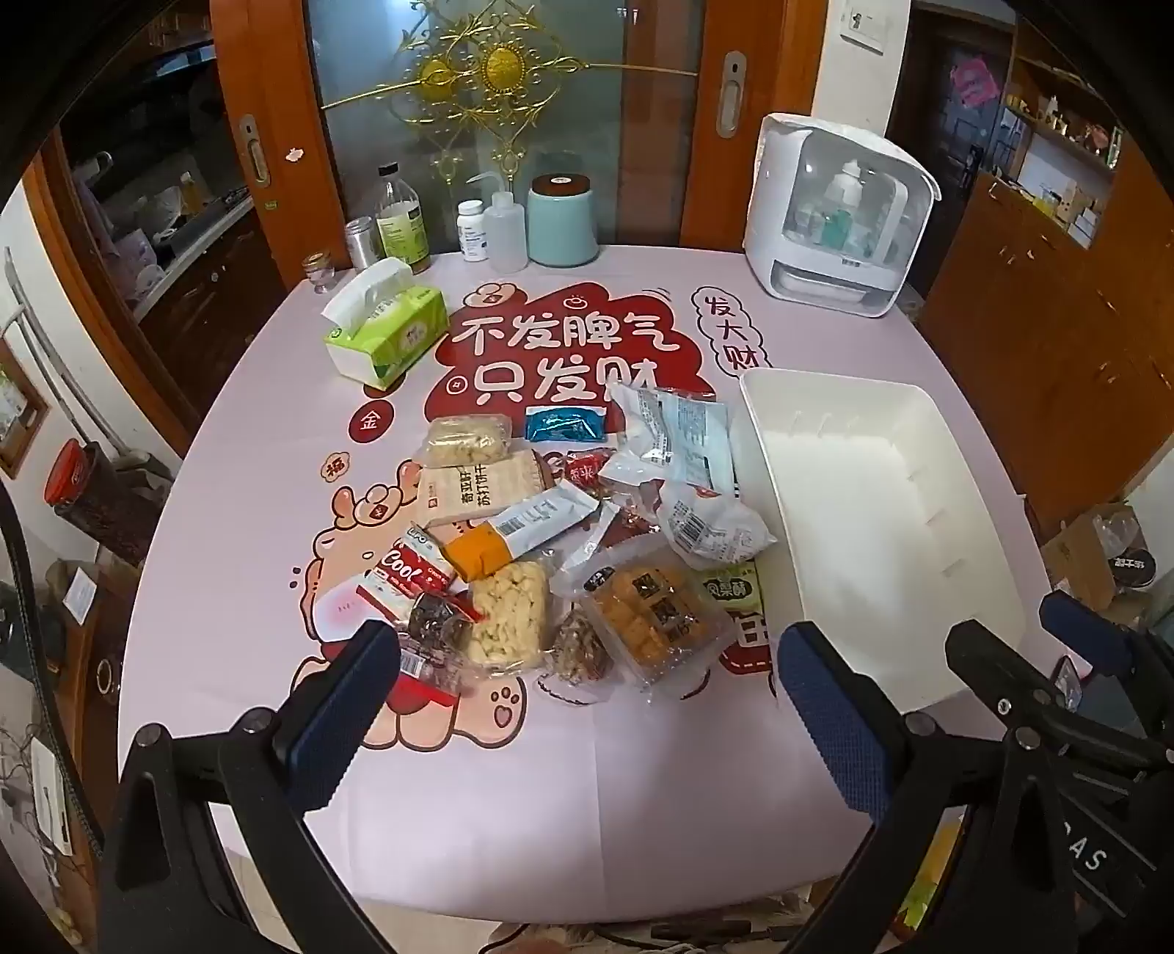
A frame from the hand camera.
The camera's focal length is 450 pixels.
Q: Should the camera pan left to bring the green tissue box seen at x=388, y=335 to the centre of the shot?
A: yes
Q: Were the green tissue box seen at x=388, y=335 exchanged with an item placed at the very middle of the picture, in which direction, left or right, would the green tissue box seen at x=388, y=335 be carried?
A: right
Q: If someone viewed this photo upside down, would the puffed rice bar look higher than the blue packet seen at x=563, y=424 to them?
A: yes
